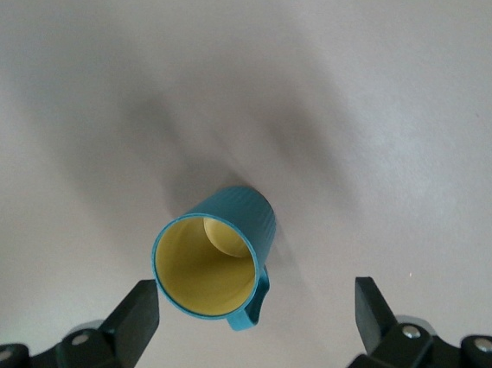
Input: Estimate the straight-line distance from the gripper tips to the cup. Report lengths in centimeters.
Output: 16.4 centimetres
